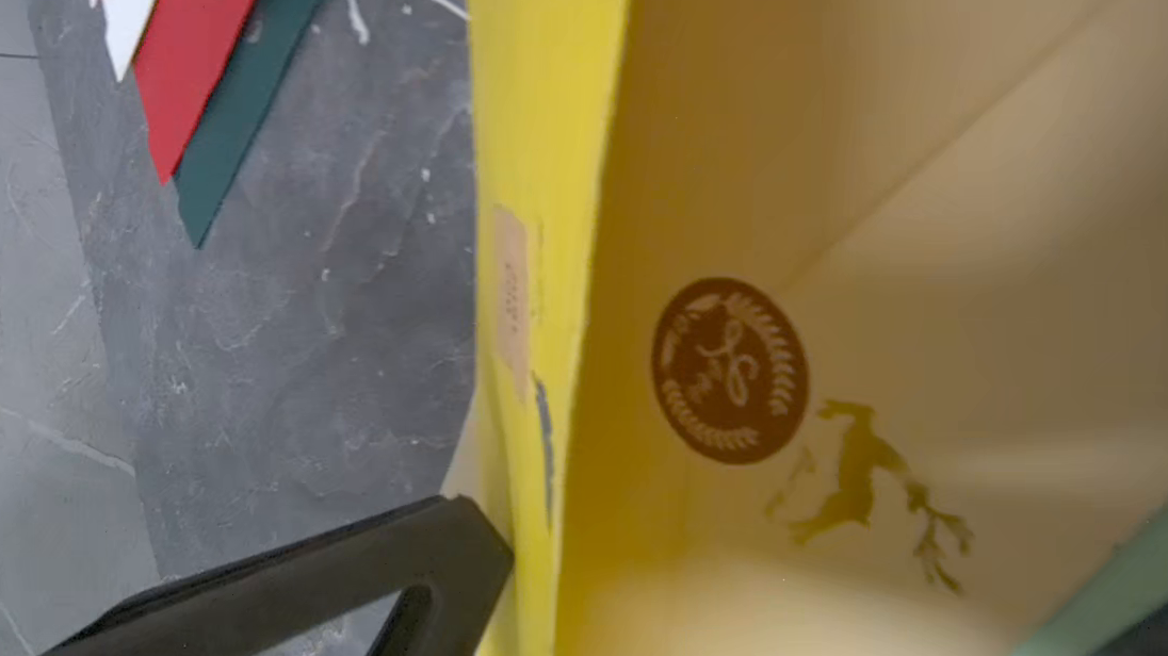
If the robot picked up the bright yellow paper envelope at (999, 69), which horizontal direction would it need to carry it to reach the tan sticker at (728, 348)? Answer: Left.
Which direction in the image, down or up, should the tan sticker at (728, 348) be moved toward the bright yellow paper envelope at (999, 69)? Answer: Up.
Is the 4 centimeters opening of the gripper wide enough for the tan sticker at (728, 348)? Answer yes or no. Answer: Yes.
